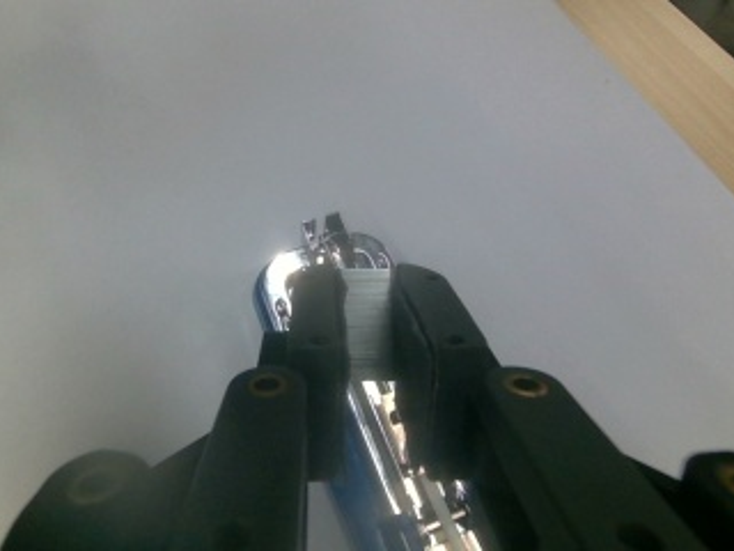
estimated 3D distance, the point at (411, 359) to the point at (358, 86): 207 mm.
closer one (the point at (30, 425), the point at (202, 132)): The point at (30, 425).
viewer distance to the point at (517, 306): 211 mm.
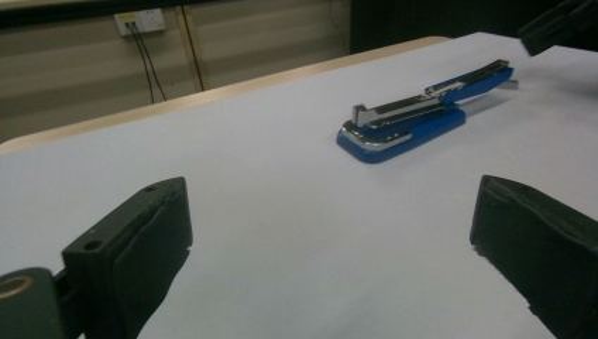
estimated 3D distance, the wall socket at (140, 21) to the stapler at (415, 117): 1277 mm.
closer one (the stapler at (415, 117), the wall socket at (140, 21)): The stapler.
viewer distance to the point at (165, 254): 77 mm.
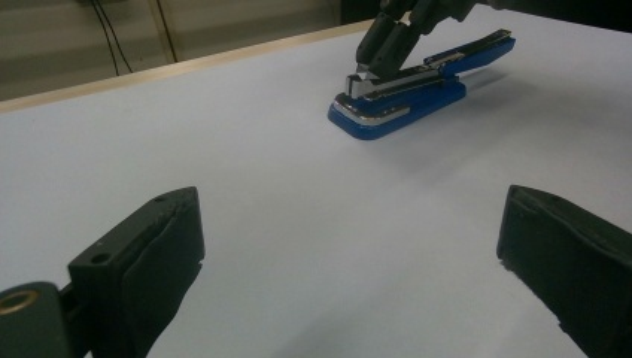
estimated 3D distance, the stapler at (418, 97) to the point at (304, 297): 202 mm.
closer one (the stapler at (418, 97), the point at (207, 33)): The stapler at (418, 97).
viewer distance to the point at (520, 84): 328 mm.
